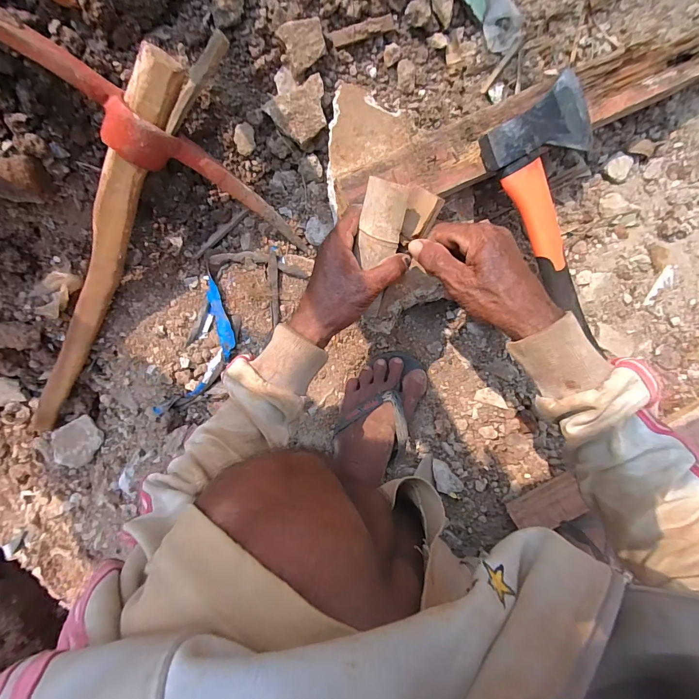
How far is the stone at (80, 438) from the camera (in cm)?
63.9
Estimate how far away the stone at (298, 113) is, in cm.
47.6
